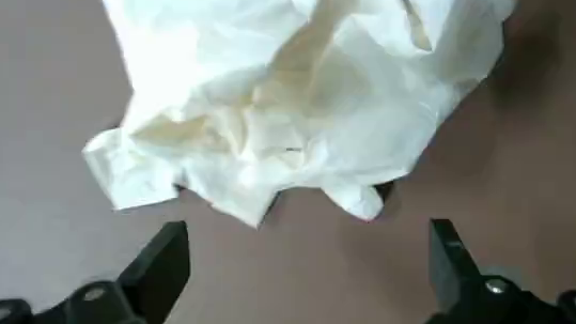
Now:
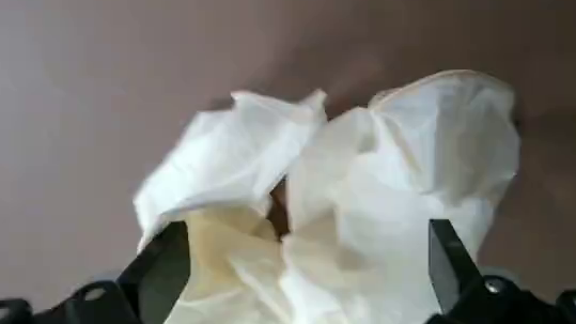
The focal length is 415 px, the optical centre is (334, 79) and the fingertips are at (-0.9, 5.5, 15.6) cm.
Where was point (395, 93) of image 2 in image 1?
out of view
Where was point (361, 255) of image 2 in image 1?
[331, 101]
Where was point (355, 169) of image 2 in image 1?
[348, 26]
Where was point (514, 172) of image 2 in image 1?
[486, 75]
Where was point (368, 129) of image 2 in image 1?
out of view
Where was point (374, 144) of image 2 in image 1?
[377, 7]
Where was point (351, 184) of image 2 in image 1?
[339, 39]
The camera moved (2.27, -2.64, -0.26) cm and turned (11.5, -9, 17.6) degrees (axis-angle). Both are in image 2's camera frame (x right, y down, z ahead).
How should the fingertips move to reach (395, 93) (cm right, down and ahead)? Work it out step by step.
Same point in image 1: out of view, so can't triangulate
Estimated depth ≈ 16.1 cm
Right of the camera = (x - centre x) · depth / focal length = (395 - 334) · 16.1 / 415 = 2.4 cm
Down from the camera = (y - centre y) · depth / focal length = (93 - 79) · 16.1 / 415 = 0.5 cm
Offset = (right, down, depth) - fingertips = (2.4, 0.5, 16.1) - (-0.9, 5.5, 15.6) = (3.3, -5.0, 0.5) cm
Is that point where the fingertips would close? no
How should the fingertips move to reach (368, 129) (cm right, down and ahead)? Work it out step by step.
Same point in image 1: out of view, so can't triangulate
Estimated depth ≈ 17.0 cm
Right of the camera = (x - centre x) · depth / focal length = (368 - 334) · 17.0 / 415 = 1.4 cm
Down from the camera = (y - centre y) · depth / focal length = (129 - 79) · 17.0 / 415 = 2.0 cm
Offset = (right, down, depth) - fingertips = (1.4, 2.0, 17.0) - (-0.9, 5.5, 15.6) = (2.3, -3.5, 1.4) cm
Is that point where the fingertips would close? no
